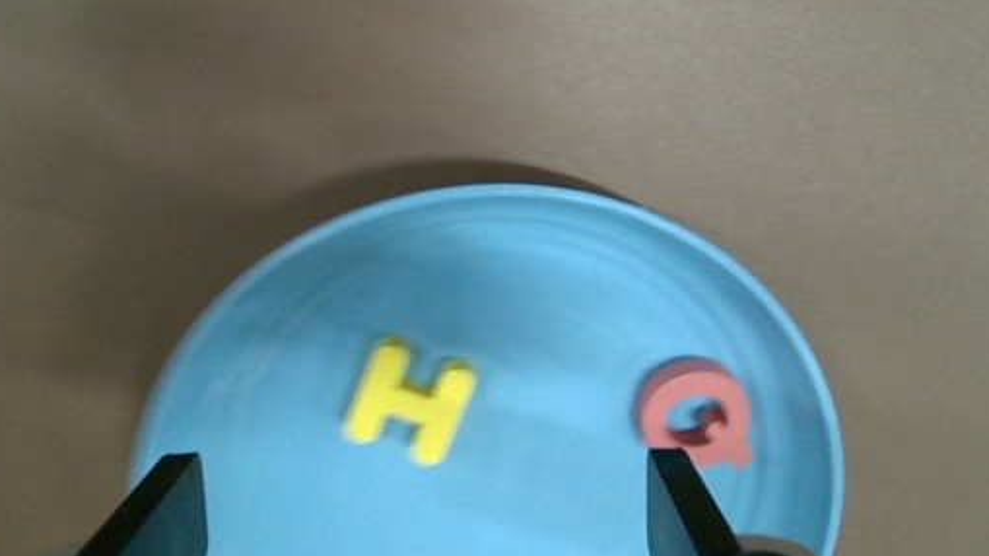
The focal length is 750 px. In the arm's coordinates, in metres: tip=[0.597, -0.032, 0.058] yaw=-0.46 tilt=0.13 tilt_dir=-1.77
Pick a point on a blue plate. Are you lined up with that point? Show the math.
Blue plate: at (447, 502)
Going straight down, the gripper lands at: (430, 346)
Gap right in the image ≈ 0.004 m
Gap up in the image ≈ -0.053 m
Image right, in the arm's axes = (cos(yaw), sin(yaw)) = (cos(-0.46), sin(-0.46)) = (0.896, -0.444)
Image up, in the arm's axes = (-sin(yaw), cos(yaw)) = (0.444, 0.896)
Move = gap right × image right + gap up × image up = 0.004 × (0.896, -0.444) + (-0.053) × (0.444, 0.896) = (-0.020, -0.049) m
Target = tip + move = (0.597, -0.032) + (-0.020, -0.049) = (0.577, -0.081) m
Length of the move = √((-0.020)² + (-0.049)²) = 0.053 m
Lined up (within 0.02 m)? 0.053 ≥ 0.02, so no
